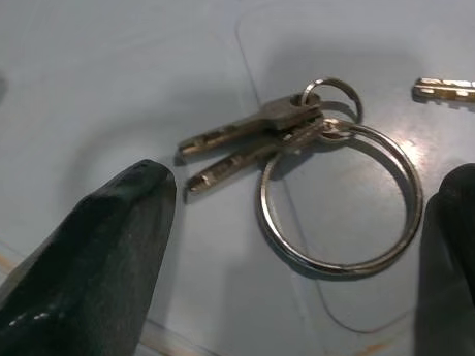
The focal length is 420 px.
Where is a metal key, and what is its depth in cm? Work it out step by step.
Position in the image: (281, 114)
Endpoints: (178, 148), (320, 101)
Apparent span = sqrt((320 - 178)**2 + (148 - 101)**2) = 150 px
Physical span ~ 3.9 cm
Distance from the camera = focal length * physical span / apparent span = 420 * 3.9 / 150 = 10.9 cm
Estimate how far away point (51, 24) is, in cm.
13.5
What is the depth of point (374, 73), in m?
0.122
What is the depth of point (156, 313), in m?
0.095
